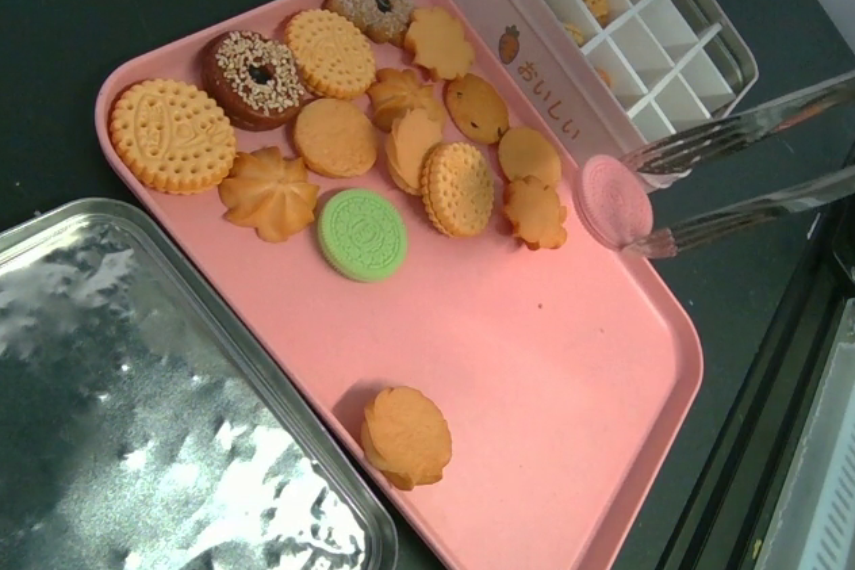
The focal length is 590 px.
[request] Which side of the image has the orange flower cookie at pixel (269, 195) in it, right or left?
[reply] left
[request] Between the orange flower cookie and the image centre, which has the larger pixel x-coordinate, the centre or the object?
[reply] the centre
